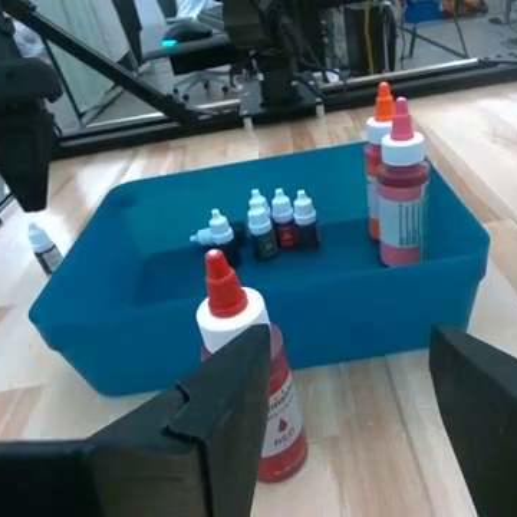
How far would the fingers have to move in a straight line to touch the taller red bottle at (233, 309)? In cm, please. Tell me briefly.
The gap is 7.7 cm.

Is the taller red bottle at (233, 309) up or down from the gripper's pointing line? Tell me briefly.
It's down in the gripper's frame.

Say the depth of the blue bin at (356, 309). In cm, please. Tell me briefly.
Somewhere near 25.3 cm.

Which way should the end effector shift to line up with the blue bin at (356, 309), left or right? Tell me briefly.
My answer: right.

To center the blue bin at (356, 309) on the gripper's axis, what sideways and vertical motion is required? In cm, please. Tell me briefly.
The gripper should go 1.7 cm right and 5.8 cm down.

